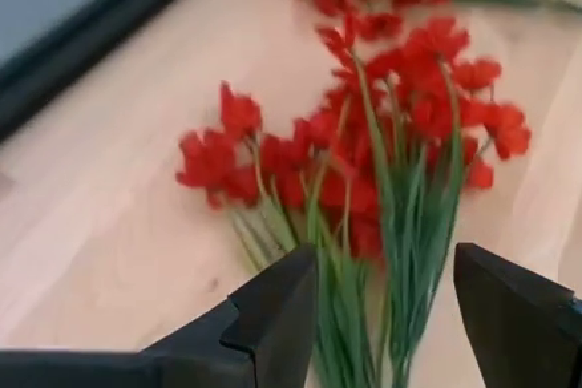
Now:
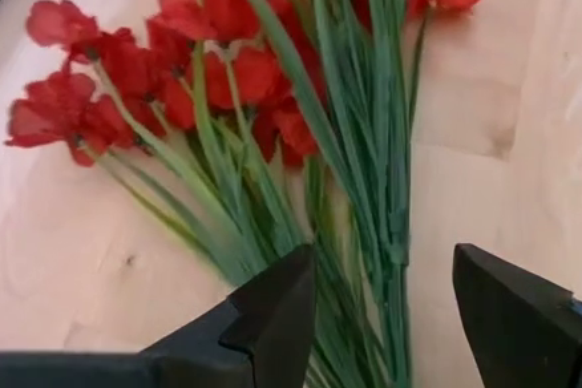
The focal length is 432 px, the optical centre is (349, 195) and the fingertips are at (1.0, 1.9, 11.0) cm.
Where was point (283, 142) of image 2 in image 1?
[359, 243]
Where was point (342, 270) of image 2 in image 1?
[370, 335]
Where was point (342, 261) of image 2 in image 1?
[372, 330]
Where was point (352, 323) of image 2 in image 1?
[369, 383]
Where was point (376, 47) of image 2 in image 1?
[444, 197]
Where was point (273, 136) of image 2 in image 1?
[352, 237]
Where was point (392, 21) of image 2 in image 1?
[458, 185]
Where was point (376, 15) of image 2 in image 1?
[453, 178]
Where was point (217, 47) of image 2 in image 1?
[340, 167]
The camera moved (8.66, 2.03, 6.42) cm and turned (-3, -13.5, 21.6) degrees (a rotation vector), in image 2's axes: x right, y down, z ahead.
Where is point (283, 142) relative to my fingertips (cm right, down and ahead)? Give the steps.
Match in image 1: (359, 243)
Lens distortion: small
Without the rotation = (359, 243) rotated by (3, 13.5, -21.6) degrees = (474, 195)
Disparity in x = 474 - 283 = 191 px
Pixels from centre = 474 - 349 = 125 px
Depth = (focal length * move right - pixels from centre * move ahead) / disparity = (432 * 8.66 - 125 * 6.42) / 191 = (3741.12 - 802.5) / 191 = 2938.62 / 191 = 15.4 cm
Right of the camera = (x - centre x) * depth / focal length = (283 - 349) * 15.4 / 432 = -2.4 cm
Down from the camera = (y - centre y) * depth / focal length = (142 - 195) * 15.4 / 432 = -1.9 cm
From the fingertips = (right, down, depth) - fingertips = (-2.4, -1.9, 15.4) - (1.0, 1.9, 11.0) = (-3.4, -3.8, 4.4) cm
If I closed now, would that point be between the fingertips? no
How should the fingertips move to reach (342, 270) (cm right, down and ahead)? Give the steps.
Match in image 1: (370, 335)
Lens distortion: small
Without the rotation = (370, 335) rotated by (3, 13.5, -21.6) degrees = (521, 280)
Disparity in x = 521 - 342 = 179 px
Pixels from centre = 521 - 349 = 172 px
Depth = (focal length * move right - pixels from centre * move ahead) / disparity = (432 * 8.66 - 172 * 6.42) / 179 = (3741.12 - 1104.24) / 179 = 2636.88 / 179 = 14.7 cm
Right of the camera = (x - centre x) * depth / focal length = (342 - 349) * 14.7 / 432 = -0.2 cm
Down from the camera = (y - centre y) * depth / focal length = (270 - 195) * 14.7 / 432 = 2.6 cm
From the fingertips = (right, down, depth) - fingertips = (-0.2, 2.6, 14.7) - (1.0, 1.9, 11.0) = (-1.2, 0.7, 3.7) cm
If I closed now, would that point be between the fingertips? no
